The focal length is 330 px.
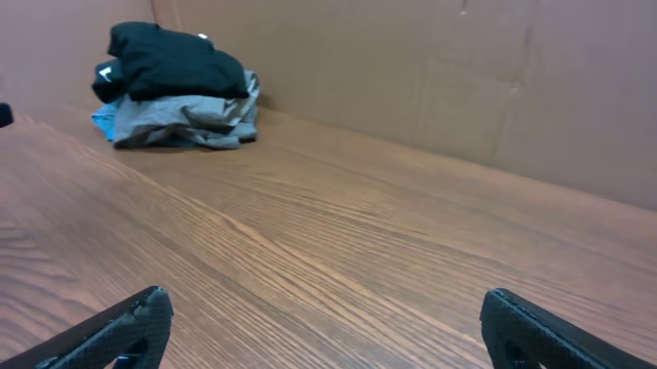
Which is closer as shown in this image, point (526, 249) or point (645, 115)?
point (526, 249)

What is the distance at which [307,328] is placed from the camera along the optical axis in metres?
0.291

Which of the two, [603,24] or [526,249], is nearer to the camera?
[526,249]

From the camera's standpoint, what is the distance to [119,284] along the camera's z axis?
325mm

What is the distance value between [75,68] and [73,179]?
0.502 metres

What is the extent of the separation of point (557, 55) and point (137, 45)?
65.5cm

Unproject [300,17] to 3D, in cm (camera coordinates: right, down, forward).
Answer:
(-5.2, -34.0, 68.1)

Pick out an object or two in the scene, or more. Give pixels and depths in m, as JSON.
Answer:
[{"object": "cardboard wall", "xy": [431, 72], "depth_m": 0.586}]

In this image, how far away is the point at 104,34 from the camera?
2.802 feet

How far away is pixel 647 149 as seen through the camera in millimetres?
471

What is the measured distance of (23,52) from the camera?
74.0 cm

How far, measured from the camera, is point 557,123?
0.516 metres

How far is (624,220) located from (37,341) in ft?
2.240

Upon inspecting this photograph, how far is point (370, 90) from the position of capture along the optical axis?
2.175 feet

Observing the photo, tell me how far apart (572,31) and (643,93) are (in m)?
0.127

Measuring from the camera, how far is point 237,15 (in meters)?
0.766

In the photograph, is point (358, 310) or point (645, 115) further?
point (645, 115)

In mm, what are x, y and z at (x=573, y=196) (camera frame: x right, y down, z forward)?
(383, 20, 510)
